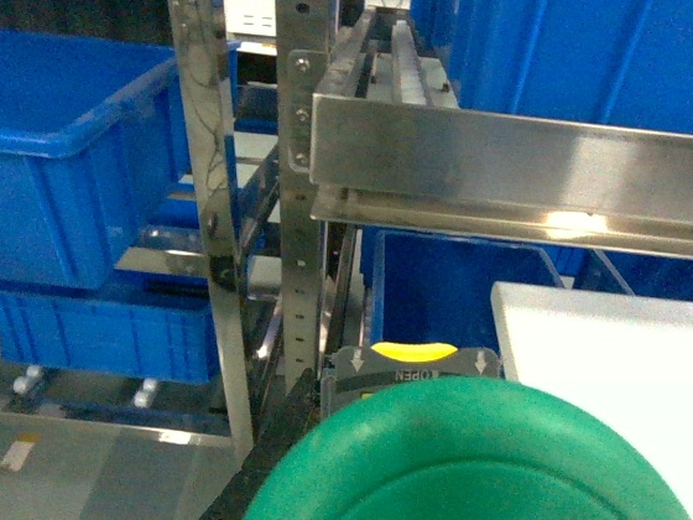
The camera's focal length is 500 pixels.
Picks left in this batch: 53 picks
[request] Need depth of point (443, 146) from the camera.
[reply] 14.2 inches
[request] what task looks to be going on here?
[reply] Probably handling a round green object.
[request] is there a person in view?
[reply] No, nobody in view.
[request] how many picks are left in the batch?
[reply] There are 53 picks left.
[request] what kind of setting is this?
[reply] An industrial or storage area with metal racking.
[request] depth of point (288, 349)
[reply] 29.0 inches
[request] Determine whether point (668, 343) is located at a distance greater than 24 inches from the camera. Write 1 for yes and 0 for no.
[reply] 0
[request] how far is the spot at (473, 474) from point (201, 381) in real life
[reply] 35.0 inches
